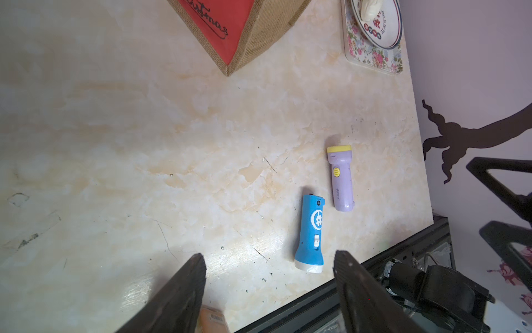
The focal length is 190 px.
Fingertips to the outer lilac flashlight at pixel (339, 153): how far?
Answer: 29.9 cm
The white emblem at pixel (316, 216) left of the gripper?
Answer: no
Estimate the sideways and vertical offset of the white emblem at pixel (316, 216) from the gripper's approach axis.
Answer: 8.5 cm to the right; 14.1 cm down
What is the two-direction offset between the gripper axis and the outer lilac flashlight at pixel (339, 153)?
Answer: 13.5 cm to the right; 6.2 cm down
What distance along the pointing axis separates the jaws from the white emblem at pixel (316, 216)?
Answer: 18.5 cm
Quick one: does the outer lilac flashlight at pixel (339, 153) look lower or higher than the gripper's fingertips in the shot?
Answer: higher
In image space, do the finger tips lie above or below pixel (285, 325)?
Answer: above
